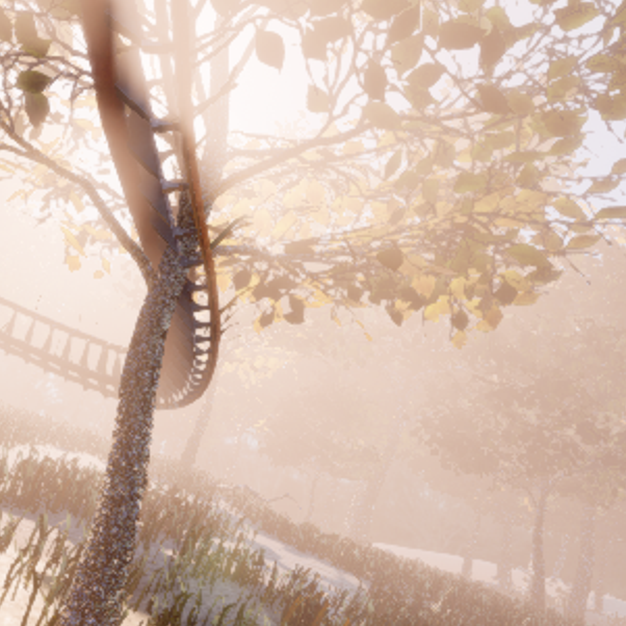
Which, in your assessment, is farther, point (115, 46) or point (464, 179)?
point (464, 179)

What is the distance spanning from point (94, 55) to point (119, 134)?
3.75 feet

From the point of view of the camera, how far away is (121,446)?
968cm

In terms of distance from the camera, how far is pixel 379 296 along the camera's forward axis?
1526 cm

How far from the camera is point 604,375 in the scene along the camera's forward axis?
161ft

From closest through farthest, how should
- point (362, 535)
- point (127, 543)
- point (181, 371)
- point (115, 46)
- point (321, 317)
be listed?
point (115, 46) → point (127, 543) → point (181, 371) → point (321, 317) → point (362, 535)

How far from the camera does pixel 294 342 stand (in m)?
45.5

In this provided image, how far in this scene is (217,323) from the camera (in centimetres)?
1324

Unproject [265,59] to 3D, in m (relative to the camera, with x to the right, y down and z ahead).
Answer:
(-0.66, -3.14, 8.60)

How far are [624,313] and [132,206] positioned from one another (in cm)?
5424

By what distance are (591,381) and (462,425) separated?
11942 millimetres

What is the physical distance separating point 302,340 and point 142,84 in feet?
120

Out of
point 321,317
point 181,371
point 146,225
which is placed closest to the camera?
point 146,225

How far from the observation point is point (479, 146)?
13.1 m

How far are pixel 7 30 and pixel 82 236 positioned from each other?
32.9ft

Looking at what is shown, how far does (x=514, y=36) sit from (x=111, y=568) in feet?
30.5

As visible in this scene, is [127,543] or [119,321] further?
[119,321]

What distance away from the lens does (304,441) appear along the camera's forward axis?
169ft

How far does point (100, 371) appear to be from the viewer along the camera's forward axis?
1016 inches

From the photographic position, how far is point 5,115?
34.6ft

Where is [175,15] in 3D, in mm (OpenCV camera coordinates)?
(-1521, -3160, 7289)

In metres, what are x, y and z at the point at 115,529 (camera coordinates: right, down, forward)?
(-2.87, 3.14, 9.10)
